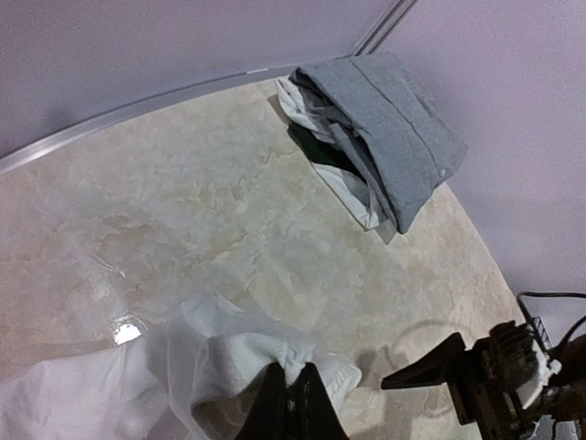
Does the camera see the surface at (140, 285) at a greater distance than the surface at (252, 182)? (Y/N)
N
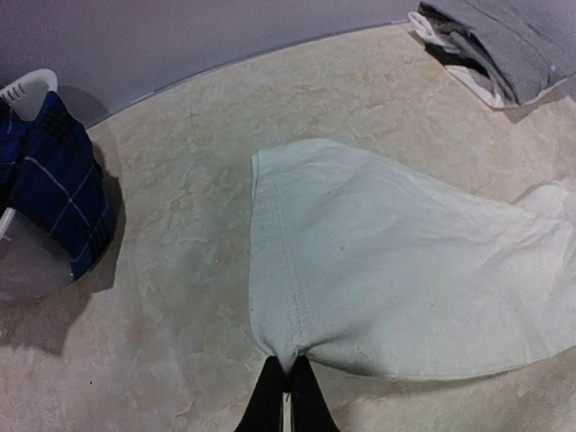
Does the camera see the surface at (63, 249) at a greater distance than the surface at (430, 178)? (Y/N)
N
